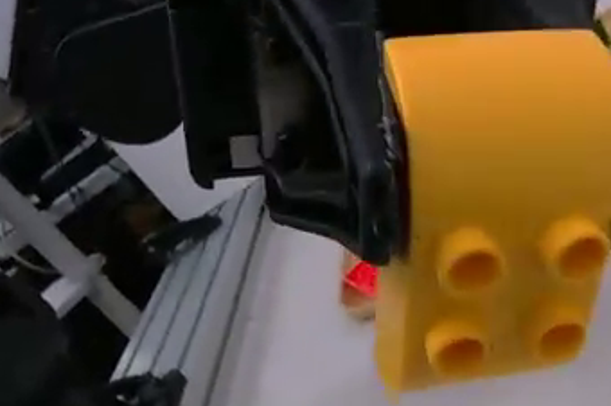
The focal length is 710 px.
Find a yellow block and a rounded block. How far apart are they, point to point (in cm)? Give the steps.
Yellow block: pixel (516, 130), depth ≈ 9.2 cm
Rounded block: pixel (473, 264), depth ≈ 9.8 cm
Difference across the image ≈ 1.8 cm
Depth difference = 9.8 − 9.2 = 0.6 cm
Distance = √(difference across the image² + depth difference²) = √(1.8² + 0.6²) = 1.9 cm
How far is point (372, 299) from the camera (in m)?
0.50
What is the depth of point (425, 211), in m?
0.09
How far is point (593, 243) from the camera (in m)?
0.10
